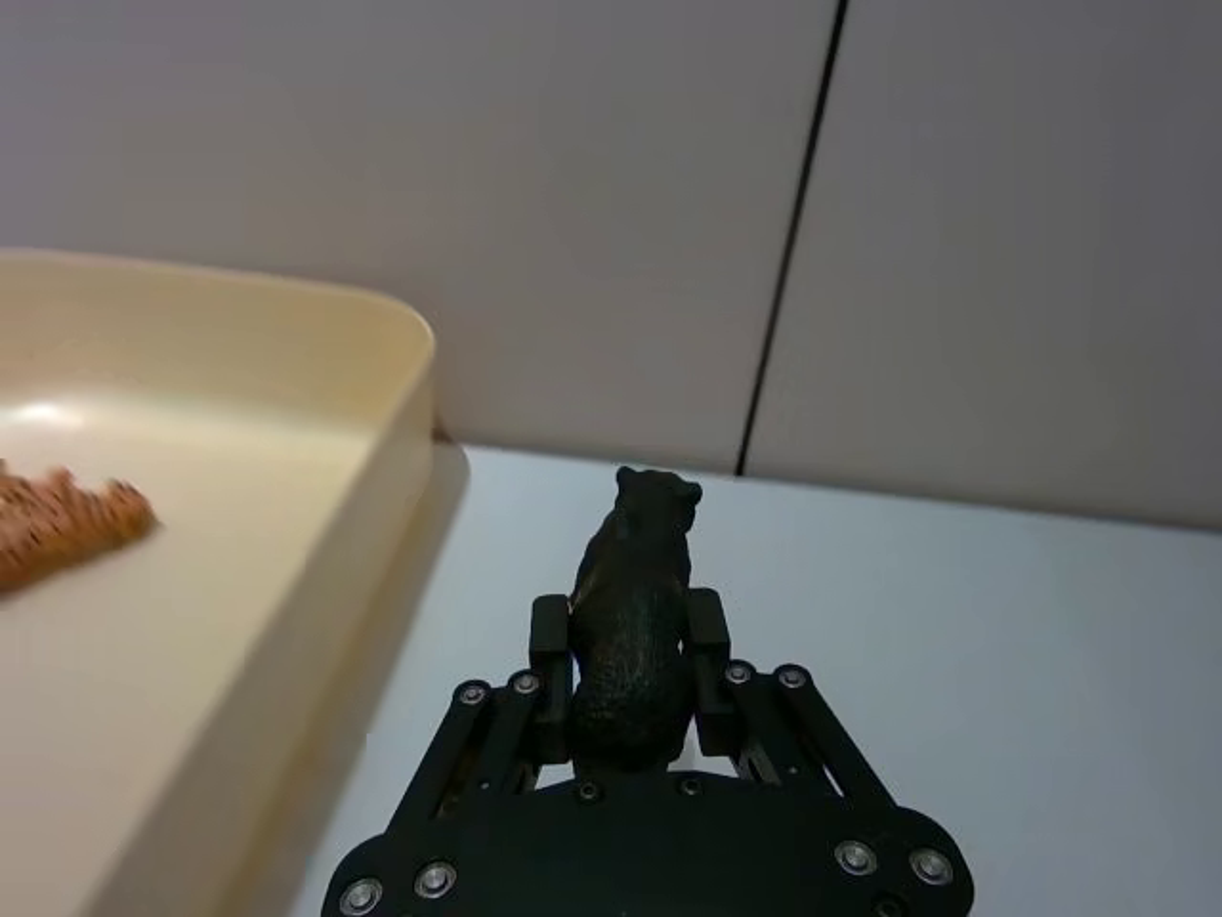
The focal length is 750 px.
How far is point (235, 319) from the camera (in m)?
0.35
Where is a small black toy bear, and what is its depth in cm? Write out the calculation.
Pixel: (632, 608)
Opposite edges: (569, 618), (685, 623)
Size in the image = √((685 − 569)² + (623 − 618)²) = 116 px
True size ≈ 2.5 cm
Depth = focal length × true size ÷ size in the image = 750 × 2.5 ÷ 116 = 16.2 cm
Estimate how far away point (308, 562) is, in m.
0.22
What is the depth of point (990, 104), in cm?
28.7
